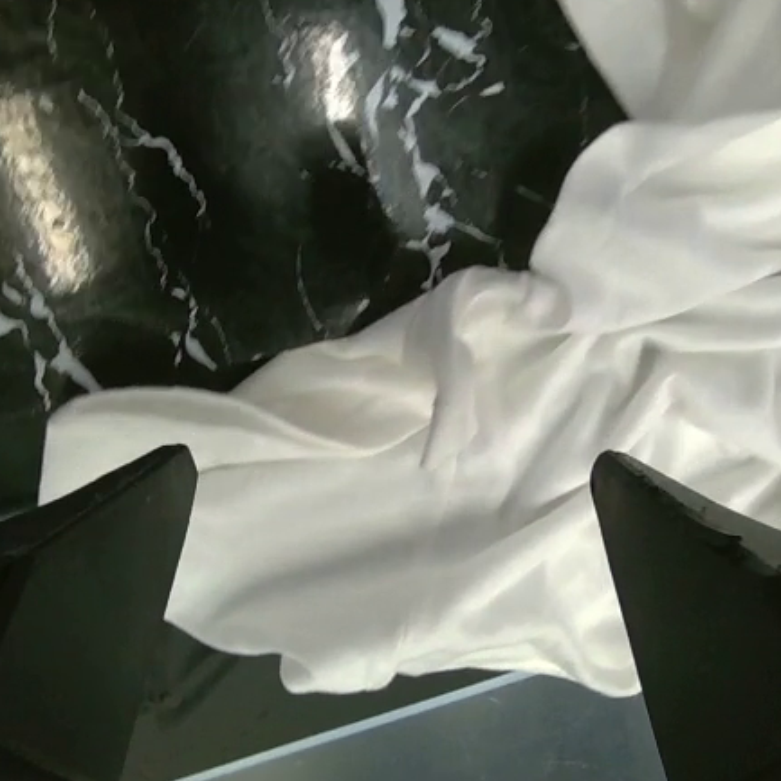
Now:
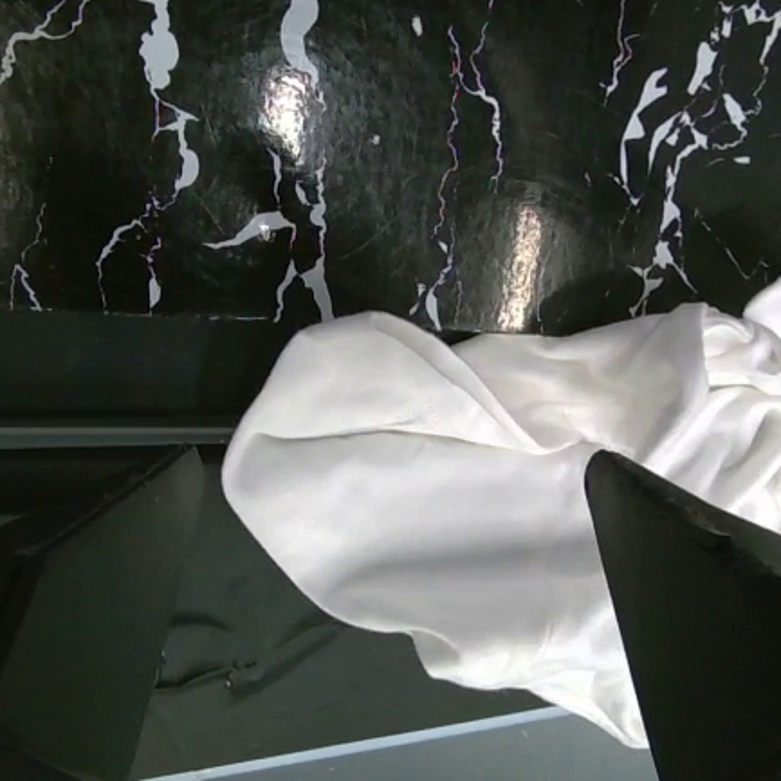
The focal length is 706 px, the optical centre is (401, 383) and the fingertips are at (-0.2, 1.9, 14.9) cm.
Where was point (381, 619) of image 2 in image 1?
[248, 644]
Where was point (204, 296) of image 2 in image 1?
out of view
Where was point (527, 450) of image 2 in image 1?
[354, 453]
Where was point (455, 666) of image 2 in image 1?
[312, 681]
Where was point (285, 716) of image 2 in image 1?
[229, 727]
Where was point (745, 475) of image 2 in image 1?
[633, 412]
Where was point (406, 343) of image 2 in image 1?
[154, 403]
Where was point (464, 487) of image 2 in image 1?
[311, 500]
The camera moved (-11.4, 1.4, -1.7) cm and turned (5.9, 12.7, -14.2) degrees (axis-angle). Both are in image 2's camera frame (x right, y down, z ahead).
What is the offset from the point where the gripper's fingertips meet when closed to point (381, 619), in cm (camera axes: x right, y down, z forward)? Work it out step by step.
In image 1: (248, 644)
Lens distortion: small
With the camera's turn undone = (248, 644) rotated by (-5.9, -12.7, 14.2) degrees = (-17, 684)
Shift in x = -17 - 381 = -398 px
Pixels from centre = -17 - 401 = -418 px
Depth = (focal length * move right - pixels from centre * move ahead) / shift = (706 * (-11.4) - (-418) * (-1.7)) / (-398) = (-8048.4 - 710.6) / (-398) = -8759 / (-398) = 22.0 cm
Right of the camera = (x - centre x) * depth / focal length = (381 - 401) * 22.0 / 706 = -0.6 cm
Down from the camera = (y - centre y) * depth / focal length = (619 - 383) * 22.0 / 706 = 7.4 cm
From the fingertips = (right, down, depth) - fingertips = (-0.6, 7.4, 22.0) - (-0.2, 1.9, 14.9) = (-0.4, 5.5, 7.1) cm
Would closing now pinch that exact spot? no
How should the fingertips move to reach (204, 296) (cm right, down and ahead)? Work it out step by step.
In image 1: out of view, so can't triangulate
Estimated depth: about 18.8 cm
Right of the camera = (x - centre x) * depth / focal length = (204 - 401) * 18.8 / 706 = -5.2 cm
Down from the camera = (y - centre y) * depth / focal length = (296 - 383) * 18.8 / 706 = -2.3 cm
From the fingertips = (right, down, depth) - fingertips = (-5.2, -2.3, 18.8) - (-0.2, 1.9, 14.9) = (-5.0, -4.2, 3.9) cm
Would closing now pinch that exact spot? no
